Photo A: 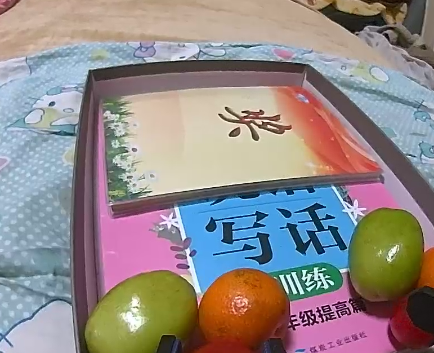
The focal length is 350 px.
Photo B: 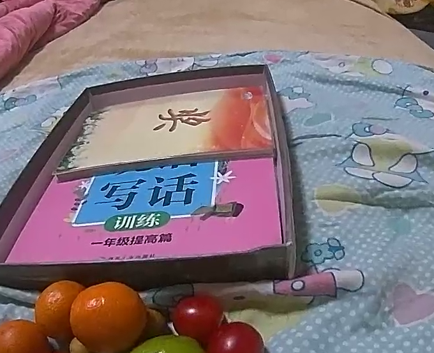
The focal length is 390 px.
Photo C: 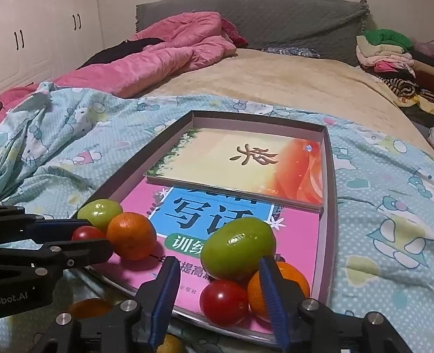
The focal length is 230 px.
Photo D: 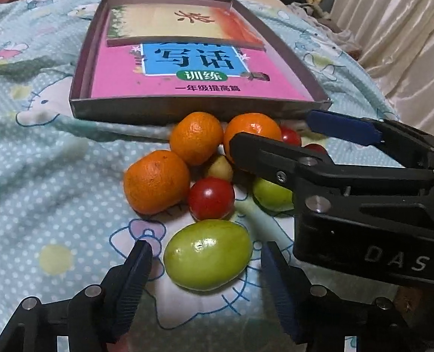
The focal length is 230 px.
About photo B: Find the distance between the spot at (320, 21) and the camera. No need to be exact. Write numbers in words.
seventy-five centimetres
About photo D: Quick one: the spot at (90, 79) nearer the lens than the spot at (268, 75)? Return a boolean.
true
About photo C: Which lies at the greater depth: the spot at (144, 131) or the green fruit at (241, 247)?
the spot at (144, 131)
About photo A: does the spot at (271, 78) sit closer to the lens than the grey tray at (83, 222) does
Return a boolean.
false
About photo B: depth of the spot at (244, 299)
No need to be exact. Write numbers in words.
twenty-two centimetres
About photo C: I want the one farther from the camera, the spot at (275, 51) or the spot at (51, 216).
the spot at (275, 51)
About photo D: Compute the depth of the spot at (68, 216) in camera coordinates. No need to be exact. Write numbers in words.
eleven centimetres
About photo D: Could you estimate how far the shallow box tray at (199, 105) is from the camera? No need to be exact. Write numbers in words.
sixteen centimetres
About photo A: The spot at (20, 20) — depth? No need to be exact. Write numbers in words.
sixty centimetres
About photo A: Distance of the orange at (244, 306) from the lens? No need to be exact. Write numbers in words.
twelve centimetres
